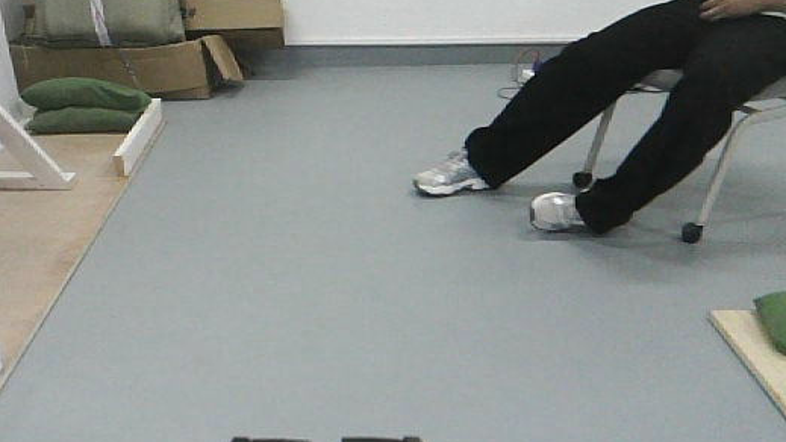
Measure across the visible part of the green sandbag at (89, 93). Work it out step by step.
Physical size ≈ 47.3 cm
Edge pixels: (21, 92), (146, 95)
Size in pixels = √((146 - 21)² + (95 - 92)²) = 125 px
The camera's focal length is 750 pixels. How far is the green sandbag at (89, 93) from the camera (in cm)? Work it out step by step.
Distance = focal length × physical size / size in pixels = 750 × 47.3 / 125 = 283.8 cm
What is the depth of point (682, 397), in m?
1.56
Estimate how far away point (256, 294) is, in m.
1.92
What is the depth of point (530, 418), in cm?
150.3
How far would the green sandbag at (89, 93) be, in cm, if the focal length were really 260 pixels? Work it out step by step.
Distance = focal length × physical size / size in pixels = 260 × 47.3 / 125 = 98.4 cm
